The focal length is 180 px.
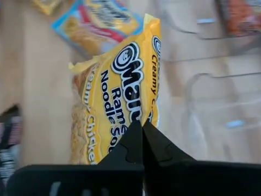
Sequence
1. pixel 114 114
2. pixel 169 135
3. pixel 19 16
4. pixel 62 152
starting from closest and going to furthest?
pixel 114 114 < pixel 62 152 < pixel 169 135 < pixel 19 16

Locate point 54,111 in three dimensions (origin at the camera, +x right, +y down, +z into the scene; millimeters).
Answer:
(-136, 25, 301)

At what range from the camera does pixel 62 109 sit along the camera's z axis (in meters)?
0.30

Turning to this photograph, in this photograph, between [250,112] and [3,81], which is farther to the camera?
[250,112]

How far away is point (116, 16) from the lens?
312 mm

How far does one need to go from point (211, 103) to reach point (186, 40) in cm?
13.9

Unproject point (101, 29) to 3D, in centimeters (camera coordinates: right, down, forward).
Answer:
(-5.1, -12.1, 30.6)

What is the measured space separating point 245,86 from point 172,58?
0.499 ft

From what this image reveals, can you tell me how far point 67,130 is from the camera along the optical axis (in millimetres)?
295

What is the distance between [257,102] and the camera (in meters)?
0.35

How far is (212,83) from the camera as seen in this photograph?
0.35 meters

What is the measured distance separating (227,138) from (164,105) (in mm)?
125

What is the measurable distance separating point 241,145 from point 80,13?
0.38m

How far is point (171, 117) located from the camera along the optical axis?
0.32 m

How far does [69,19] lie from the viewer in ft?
1.08

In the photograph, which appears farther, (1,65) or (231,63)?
(231,63)

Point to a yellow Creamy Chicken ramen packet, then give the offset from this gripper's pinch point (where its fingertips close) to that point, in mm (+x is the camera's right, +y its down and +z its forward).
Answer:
(118, 98), offset (-12, -19, 16)

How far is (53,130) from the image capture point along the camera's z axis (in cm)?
29.2
